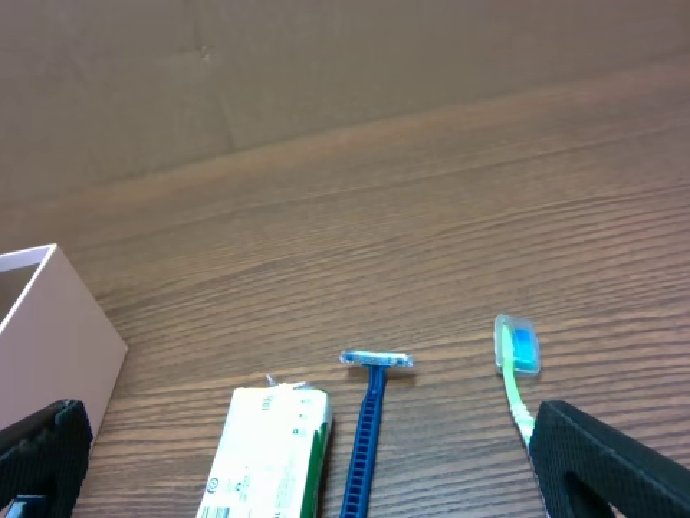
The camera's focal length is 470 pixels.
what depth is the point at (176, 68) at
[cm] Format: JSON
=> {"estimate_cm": 53.7}
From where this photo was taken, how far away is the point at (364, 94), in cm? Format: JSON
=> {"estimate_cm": 58.5}
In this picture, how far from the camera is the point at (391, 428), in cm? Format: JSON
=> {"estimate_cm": 26.7}
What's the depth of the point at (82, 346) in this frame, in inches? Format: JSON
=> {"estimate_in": 11.4}
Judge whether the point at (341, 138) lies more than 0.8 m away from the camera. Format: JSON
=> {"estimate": false}
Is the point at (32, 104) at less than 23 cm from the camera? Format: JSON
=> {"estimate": false}
